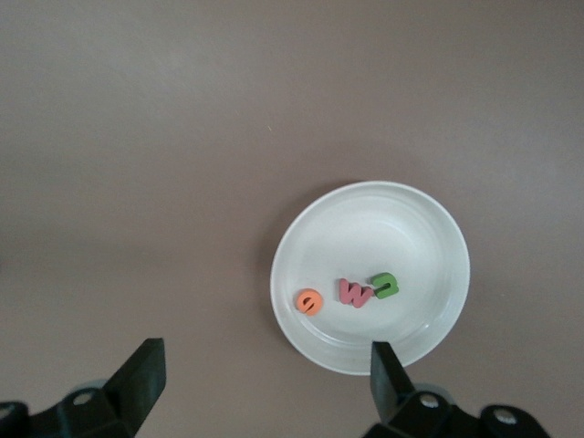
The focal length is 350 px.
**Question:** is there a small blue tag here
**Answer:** no

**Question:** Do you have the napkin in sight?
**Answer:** no

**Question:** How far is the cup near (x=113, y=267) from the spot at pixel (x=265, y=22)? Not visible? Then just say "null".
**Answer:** null

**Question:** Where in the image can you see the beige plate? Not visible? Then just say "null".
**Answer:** (x=428, y=238)

